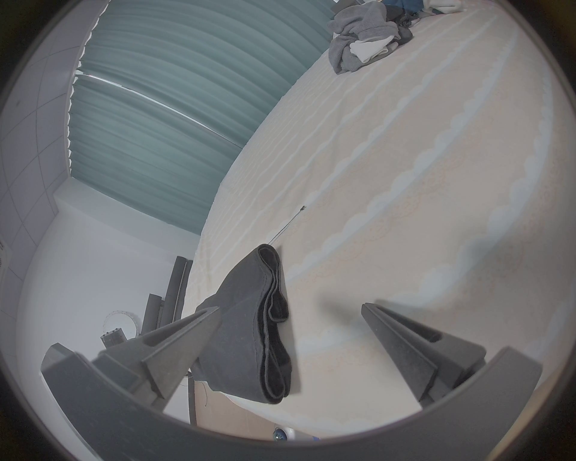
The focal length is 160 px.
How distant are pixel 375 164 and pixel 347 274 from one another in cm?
11.0

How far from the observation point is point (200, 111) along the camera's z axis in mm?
1125

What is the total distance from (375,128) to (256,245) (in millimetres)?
250

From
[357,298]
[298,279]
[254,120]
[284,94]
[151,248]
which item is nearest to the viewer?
[357,298]

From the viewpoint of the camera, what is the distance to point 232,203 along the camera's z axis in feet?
1.853

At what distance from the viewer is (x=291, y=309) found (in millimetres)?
152

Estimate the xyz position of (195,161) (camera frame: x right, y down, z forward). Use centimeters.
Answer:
(-104.1, -77.8, 149.8)

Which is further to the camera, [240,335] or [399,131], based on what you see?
[240,335]

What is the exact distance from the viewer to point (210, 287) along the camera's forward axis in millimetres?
401

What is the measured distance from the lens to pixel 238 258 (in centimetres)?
31.2

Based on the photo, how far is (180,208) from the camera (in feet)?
6.340

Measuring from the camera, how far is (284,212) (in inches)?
9.38

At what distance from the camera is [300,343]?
12.5 cm

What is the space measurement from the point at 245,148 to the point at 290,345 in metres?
1.193

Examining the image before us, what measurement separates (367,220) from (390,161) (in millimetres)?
63

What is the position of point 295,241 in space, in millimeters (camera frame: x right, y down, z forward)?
(9, 13, 190)

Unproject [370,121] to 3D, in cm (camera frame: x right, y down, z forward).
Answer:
(10.6, -13.9, 15.9)

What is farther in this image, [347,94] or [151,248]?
[151,248]

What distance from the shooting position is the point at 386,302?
89 millimetres

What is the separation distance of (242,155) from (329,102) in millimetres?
903

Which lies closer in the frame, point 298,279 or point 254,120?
point 298,279

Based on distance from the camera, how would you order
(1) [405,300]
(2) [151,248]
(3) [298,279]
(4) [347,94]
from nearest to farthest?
(1) [405,300], (3) [298,279], (4) [347,94], (2) [151,248]

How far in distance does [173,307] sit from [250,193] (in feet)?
6.858
